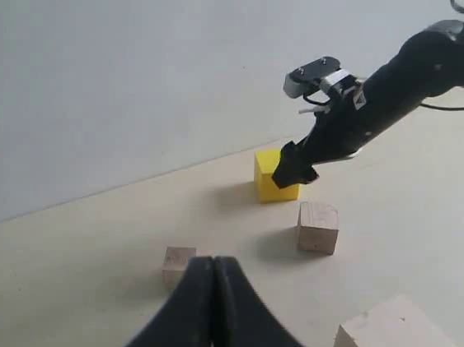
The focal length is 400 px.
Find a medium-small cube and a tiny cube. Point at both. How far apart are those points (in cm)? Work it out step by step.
Medium-small cube: at (178, 256), depth: about 51.2 cm
Tiny cube: at (317, 228), depth: about 53.4 cm
Offset in the image plane: about 18.4 cm
Depth offset = 53.4 - 51.2 = 2.2 cm
Distance = sqrt(offset in the image plane^2 + depth offset^2) = sqrt(18.4^2 + 2.2^2) = 18.5 cm
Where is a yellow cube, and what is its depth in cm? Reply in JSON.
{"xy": [266, 159], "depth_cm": 63.9}
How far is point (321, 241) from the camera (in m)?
0.546
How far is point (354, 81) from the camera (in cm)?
47.6
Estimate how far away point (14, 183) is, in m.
0.608
